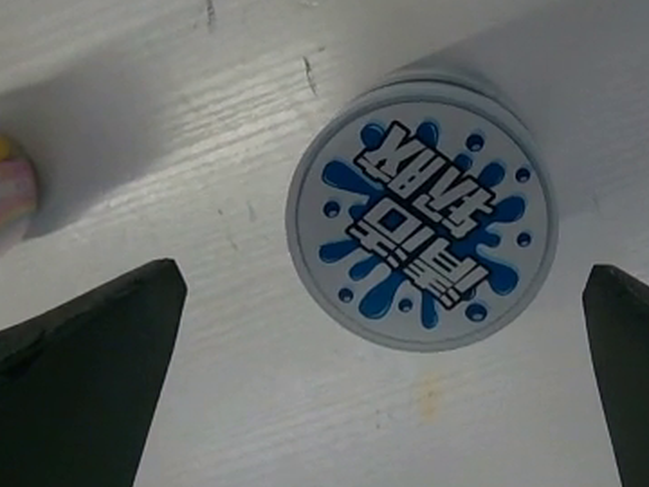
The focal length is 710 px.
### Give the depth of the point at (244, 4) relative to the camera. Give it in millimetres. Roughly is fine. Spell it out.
Two hundred twenty-two millimetres

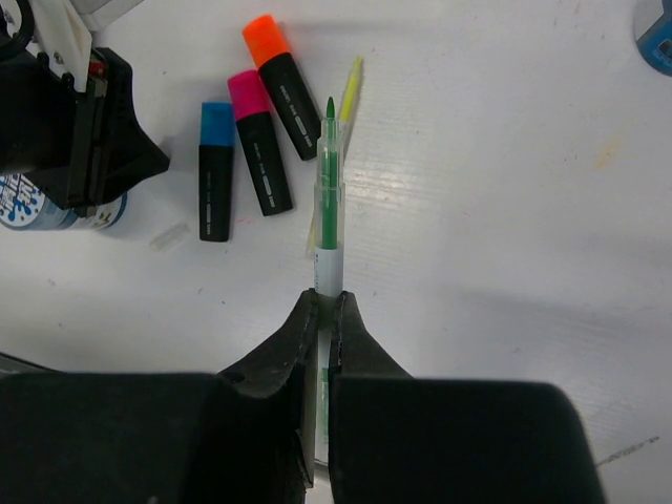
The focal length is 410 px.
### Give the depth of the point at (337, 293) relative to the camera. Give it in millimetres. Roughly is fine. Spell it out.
One hundred thirty-six millimetres

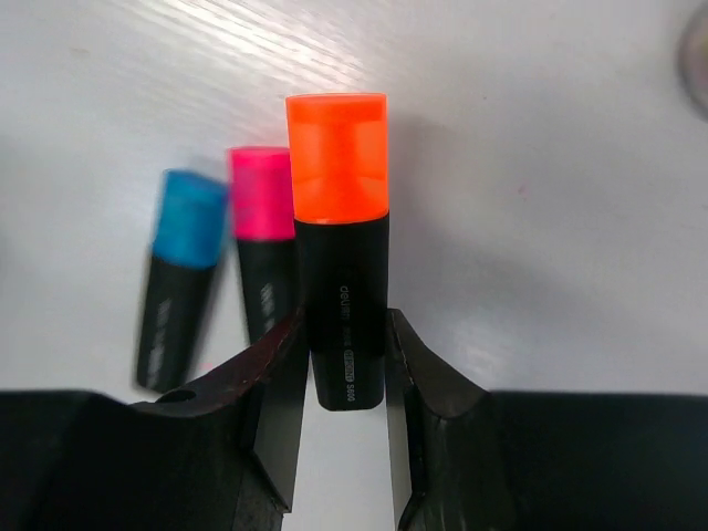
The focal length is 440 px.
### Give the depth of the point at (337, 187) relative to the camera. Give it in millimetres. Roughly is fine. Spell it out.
One hundred sixteen millimetres

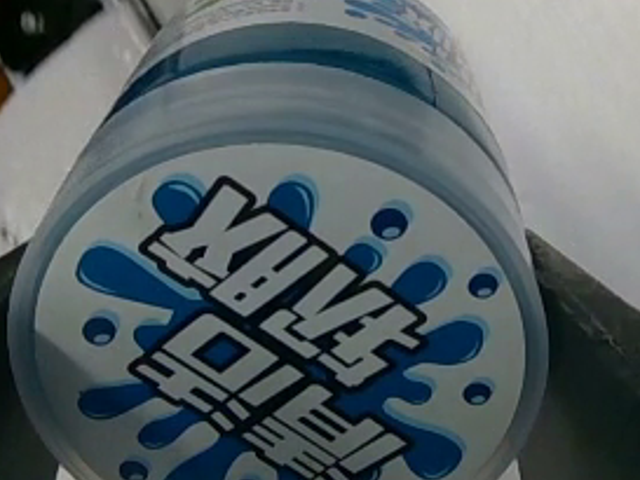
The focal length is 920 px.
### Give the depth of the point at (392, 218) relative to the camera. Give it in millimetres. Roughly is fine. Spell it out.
One hundred two millimetres

